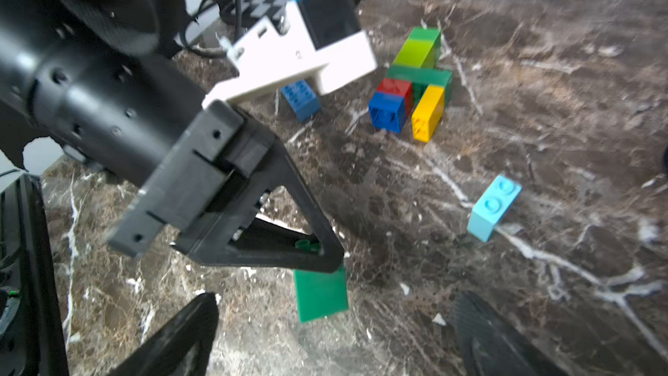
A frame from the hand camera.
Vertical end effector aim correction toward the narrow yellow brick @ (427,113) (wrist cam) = up
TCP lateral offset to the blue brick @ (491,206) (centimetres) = right by 10.5
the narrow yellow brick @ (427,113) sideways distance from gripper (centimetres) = right by 8.6
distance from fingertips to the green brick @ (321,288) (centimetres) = 7.0
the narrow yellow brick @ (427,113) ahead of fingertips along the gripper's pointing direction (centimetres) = 16.3
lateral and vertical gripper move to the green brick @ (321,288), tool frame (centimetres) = left by 0.7, then down by 5.2
